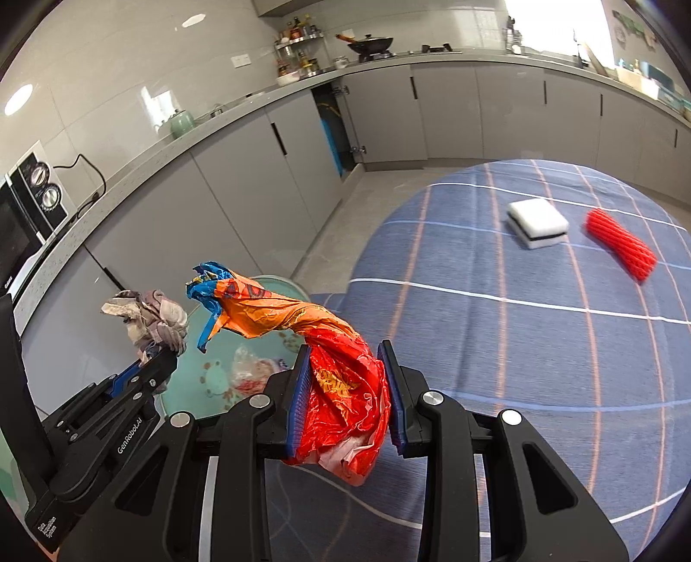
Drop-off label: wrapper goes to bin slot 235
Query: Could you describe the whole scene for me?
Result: This is a wide-angle view of a kitchen with gray cabinets running along the walls under a long countertop, where a pan sits near the back. In the foreground, black gripper jaws hold a crumpled, colorful wrapper, and another gripper at the left holds a crumpled grayish item near a pale green bin. A table with a blue checked cloth fills the right side, with a white block-like item and a red bumpy item on it.
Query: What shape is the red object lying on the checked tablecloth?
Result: It is roughly cylindrical, with a bumpy, ridged surface.
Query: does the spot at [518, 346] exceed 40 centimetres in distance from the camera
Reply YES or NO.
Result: NO
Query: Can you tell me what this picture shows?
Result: A gripper holds a crumpled red and orange wrapper in a kitchen, beside a table with a blue checked cloth.
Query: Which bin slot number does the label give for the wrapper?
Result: Bin slot 235
